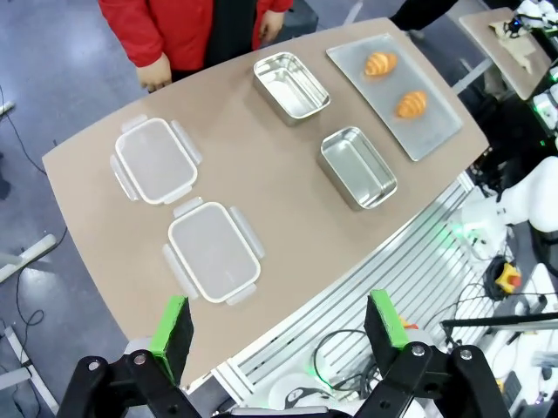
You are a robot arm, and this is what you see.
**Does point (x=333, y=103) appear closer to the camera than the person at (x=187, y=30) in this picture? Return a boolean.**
false

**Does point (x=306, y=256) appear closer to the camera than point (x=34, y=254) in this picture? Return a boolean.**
true

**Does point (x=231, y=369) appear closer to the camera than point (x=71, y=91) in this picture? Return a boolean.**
true

